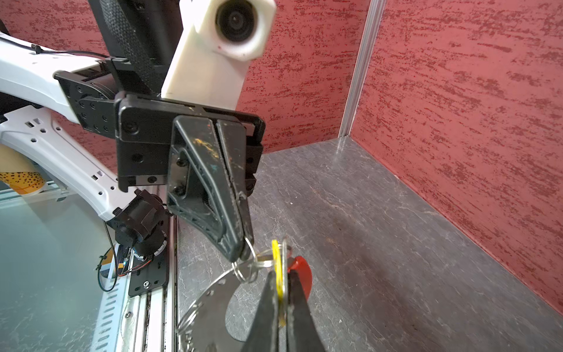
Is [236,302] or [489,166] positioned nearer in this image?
[236,302]

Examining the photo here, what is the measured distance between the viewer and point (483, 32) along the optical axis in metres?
0.432

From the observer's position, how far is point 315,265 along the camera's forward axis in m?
0.455

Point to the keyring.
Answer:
[210, 294]

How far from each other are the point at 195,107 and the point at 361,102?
2.669 ft

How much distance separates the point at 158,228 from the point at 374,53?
0.841 meters

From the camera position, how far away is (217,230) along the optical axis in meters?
0.107

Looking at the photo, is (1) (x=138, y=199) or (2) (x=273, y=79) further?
(2) (x=273, y=79)

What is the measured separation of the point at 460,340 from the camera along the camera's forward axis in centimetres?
36.2

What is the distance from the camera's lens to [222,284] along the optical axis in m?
0.102

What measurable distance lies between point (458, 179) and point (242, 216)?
2.202 feet

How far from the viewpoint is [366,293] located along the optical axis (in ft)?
1.362

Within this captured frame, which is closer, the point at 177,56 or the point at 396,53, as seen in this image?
the point at 177,56

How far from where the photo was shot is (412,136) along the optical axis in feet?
2.075

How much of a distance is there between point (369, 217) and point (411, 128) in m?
0.313

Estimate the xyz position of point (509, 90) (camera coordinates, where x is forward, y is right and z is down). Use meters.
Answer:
(0.412, 0.484, -0.157)

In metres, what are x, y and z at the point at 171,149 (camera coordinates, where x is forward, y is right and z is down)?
(0.122, -0.066, -0.012)

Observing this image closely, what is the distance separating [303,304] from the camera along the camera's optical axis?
0.237ft
